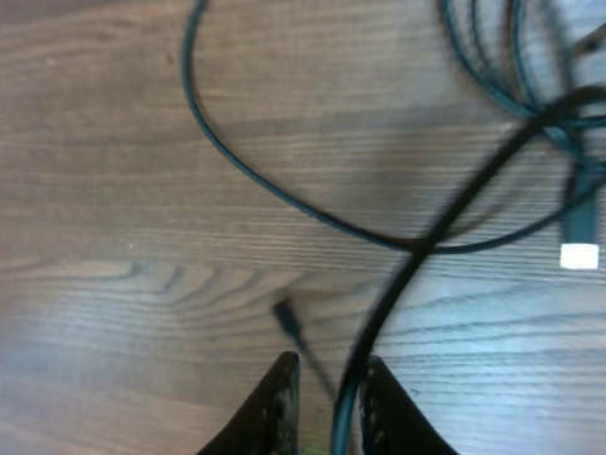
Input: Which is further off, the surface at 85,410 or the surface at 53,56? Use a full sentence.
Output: Measured from the camera, the farther of the surface at 85,410 and the surface at 53,56 is the surface at 85,410.
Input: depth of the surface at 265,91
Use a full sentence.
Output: Along the camera's viewing axis, the surface at 265,91 is 22 cm out.
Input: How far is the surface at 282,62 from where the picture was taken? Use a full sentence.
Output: The image puts the surface at 282,62 at a depth of 21 cm.
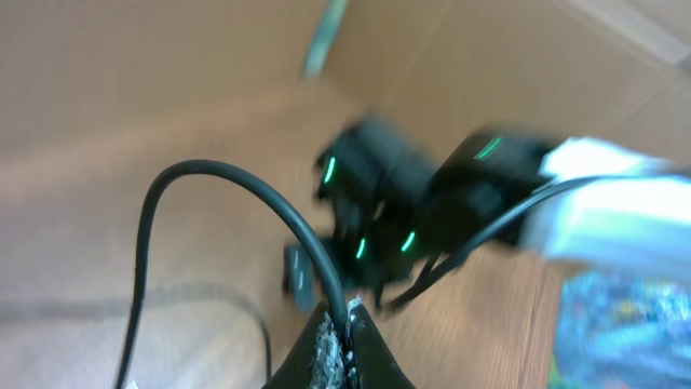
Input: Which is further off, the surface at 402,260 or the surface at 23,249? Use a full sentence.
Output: Measured from the camera, the farther of the surface at 402,260 and the surface at 23,249 is the surface at 23,249.
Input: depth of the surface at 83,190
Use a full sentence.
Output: Along the camera's viewing axis, the surface at 83,190 is 50 cm out.
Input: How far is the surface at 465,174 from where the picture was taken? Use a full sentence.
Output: The image puts the surface at 465,174 at a depth of 23 cm.
